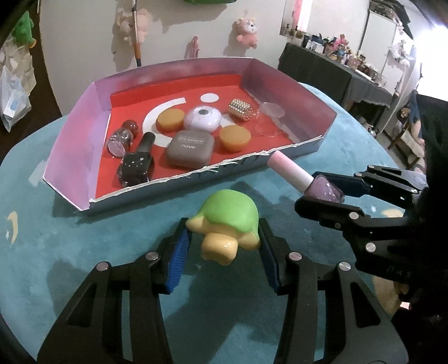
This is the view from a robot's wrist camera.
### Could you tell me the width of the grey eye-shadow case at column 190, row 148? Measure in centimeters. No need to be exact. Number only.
5

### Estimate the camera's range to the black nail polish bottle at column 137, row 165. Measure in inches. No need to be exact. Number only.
6

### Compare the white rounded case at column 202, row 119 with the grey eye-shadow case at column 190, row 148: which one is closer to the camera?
grey eye-shadow case

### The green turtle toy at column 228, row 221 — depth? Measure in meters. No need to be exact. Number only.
0.09

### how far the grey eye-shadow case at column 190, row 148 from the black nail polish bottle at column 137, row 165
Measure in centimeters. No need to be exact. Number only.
6

